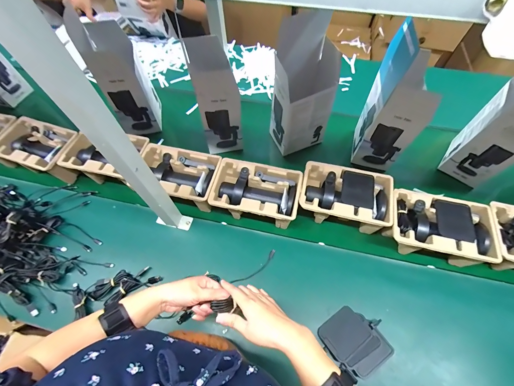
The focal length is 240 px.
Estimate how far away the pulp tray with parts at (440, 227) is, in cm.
62.9
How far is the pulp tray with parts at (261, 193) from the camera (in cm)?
67.3
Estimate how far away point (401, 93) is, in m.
0.60
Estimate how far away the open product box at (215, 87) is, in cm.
72.1
